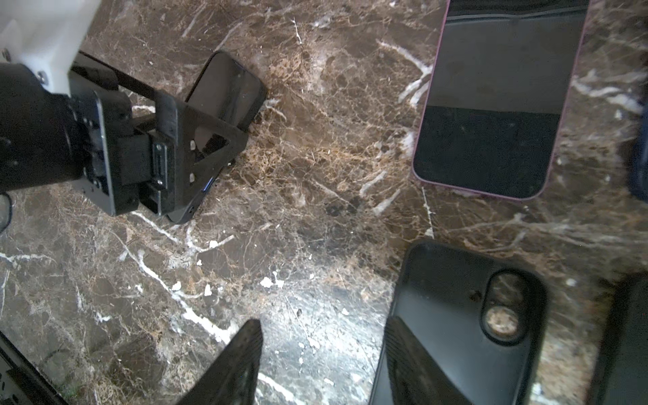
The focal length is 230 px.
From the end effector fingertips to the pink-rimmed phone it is 0.153 m.
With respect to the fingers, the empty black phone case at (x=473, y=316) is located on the right.
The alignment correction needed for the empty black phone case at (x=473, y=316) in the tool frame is 0.090 m to the right and 0.030 m down.
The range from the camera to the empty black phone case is 0.134 m.
